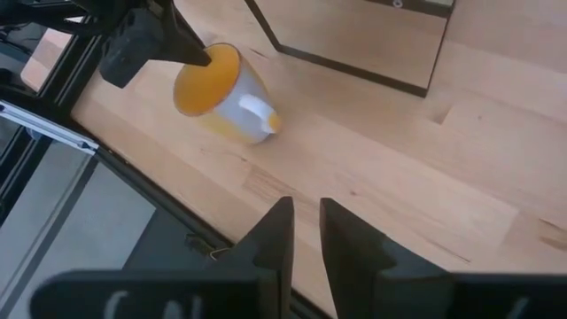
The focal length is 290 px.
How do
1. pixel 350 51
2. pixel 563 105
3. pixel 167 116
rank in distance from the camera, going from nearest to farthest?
pixel 563 105
pixel 350 51
pixel 167 116

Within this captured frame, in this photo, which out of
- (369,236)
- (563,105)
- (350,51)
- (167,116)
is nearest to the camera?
(369,236)

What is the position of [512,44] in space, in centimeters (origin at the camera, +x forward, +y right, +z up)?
(30.2, 24.6, 12.1)

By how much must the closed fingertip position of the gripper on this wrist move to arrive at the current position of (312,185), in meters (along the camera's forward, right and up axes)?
(0.235, 0.025, -0.014)

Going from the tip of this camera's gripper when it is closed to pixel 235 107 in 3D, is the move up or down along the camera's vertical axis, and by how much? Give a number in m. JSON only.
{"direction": "up", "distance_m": 0.070}

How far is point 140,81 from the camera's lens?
0.472 m

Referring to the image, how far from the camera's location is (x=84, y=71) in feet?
1.656

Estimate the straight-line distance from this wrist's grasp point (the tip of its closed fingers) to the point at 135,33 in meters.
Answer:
0.185

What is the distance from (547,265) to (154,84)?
0.536 meters

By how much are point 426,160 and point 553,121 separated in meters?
0.120

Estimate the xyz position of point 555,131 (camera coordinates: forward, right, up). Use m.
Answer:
(0.275, 0.265, 0.026)

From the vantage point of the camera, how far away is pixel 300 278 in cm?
32.9

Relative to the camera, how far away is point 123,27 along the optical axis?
0.689 ft

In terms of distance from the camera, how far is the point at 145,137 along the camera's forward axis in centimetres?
44.4

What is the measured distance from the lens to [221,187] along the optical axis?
385 mm

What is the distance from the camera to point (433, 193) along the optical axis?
0.985ft

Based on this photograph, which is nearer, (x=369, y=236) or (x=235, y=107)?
(x=369, y=236)

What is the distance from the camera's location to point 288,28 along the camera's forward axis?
0.397m

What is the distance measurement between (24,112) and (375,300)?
1.843ft

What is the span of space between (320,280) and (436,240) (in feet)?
0.428

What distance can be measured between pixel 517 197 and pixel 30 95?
2.235 feet

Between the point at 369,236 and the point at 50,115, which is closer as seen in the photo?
the point at 369,236

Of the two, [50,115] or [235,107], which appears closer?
[235,107]

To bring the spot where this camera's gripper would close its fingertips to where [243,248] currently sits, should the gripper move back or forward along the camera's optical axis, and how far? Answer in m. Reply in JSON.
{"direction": "back", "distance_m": 0.047}

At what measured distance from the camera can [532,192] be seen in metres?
0.272

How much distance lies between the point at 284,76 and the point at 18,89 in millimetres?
427

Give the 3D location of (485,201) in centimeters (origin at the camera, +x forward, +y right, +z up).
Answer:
(28.3, 20.3, -4.3)
